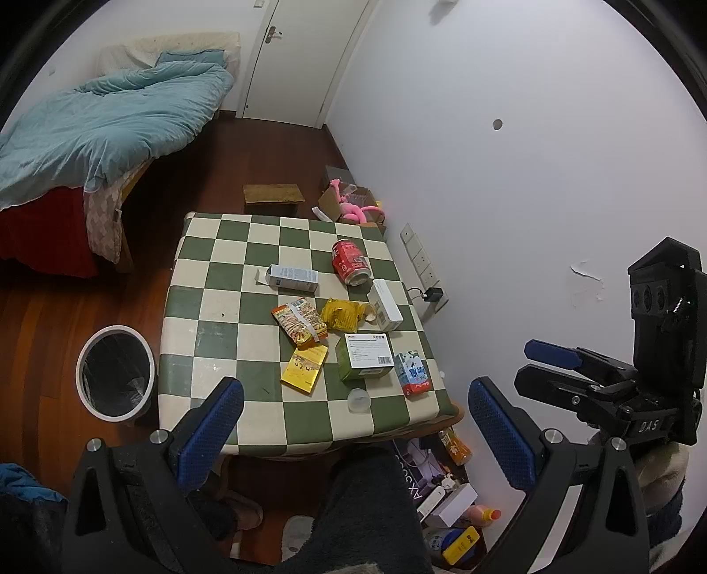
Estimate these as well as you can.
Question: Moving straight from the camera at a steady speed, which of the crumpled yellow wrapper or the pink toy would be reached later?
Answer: the pink toy

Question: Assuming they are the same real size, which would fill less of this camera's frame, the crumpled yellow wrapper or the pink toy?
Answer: the pink toy

